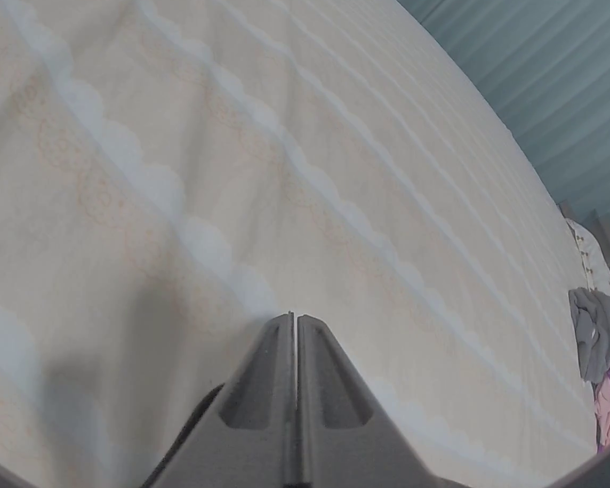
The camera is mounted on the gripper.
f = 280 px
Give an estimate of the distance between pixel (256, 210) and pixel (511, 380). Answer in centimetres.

27.5 cm.

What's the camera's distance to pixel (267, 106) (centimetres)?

15.1 cm.

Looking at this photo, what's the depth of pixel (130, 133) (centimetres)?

9.9 cm.

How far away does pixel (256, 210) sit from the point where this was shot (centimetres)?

12.6 cm.

